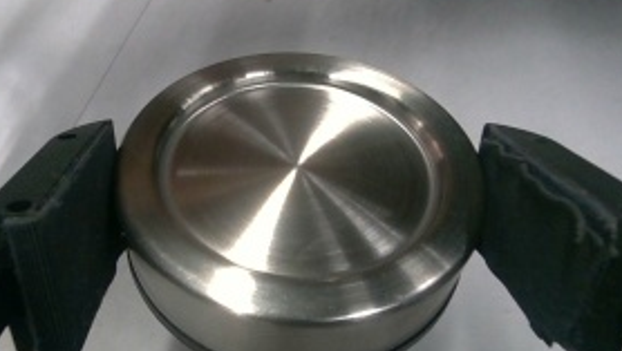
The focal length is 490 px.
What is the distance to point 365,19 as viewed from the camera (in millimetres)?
209

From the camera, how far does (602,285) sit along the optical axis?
0.244ft

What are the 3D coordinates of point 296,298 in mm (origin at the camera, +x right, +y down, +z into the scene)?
(-2, 20, 77)

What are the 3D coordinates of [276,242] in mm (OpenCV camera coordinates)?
(-6, 12, 84)

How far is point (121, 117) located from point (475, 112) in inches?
5.07

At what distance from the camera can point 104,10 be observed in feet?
0.658

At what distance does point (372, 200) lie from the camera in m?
0.092

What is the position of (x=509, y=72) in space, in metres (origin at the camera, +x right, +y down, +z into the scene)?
(0.076, -0.040, 0.199)

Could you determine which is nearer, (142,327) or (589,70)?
(142,327)

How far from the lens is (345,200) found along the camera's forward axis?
91 millimetres

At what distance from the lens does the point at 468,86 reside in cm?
19.3

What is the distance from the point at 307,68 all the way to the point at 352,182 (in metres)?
0.034

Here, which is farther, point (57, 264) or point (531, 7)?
point (531, 7)

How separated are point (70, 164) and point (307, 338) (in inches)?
1.95

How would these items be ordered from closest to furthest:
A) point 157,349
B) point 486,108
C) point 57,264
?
point 57,264
point 157,349
point 486,108

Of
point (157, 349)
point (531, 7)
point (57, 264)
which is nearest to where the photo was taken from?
point (57, 264)

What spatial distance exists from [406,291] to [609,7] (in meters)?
0.208

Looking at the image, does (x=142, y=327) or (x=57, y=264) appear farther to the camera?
(x=142, y=327)

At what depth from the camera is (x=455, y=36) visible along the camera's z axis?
0.208 metres

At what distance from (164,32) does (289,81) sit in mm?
108

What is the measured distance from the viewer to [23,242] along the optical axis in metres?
0.066

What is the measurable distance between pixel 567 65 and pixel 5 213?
0.206 metres

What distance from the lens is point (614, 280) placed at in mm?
74
